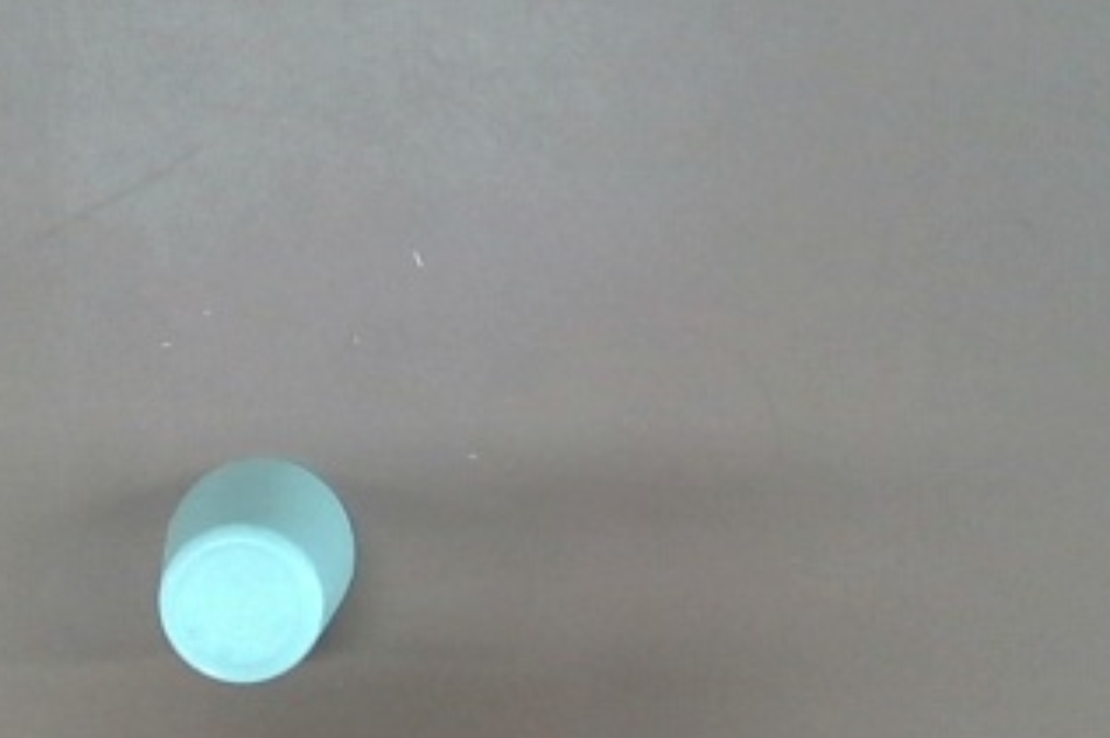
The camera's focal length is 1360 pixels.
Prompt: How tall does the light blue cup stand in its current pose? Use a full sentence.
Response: The light blue cup rises 0.087 m from the table.

